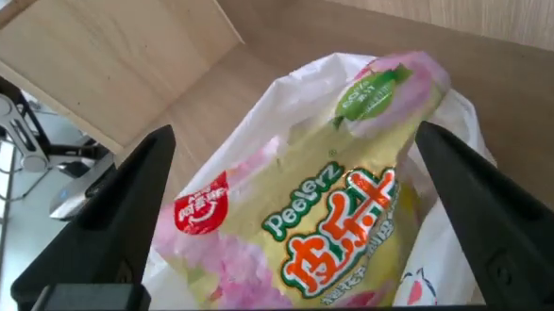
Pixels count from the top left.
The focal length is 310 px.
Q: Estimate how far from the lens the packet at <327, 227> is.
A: 16.1 cm
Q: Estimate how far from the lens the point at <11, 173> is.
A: 248.6 cm
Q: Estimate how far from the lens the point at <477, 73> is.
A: 33.4 cm
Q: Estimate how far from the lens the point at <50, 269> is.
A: 6.4 cm
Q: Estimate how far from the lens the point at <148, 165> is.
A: 10.0 cm
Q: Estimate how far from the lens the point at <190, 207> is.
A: 15.9 cm
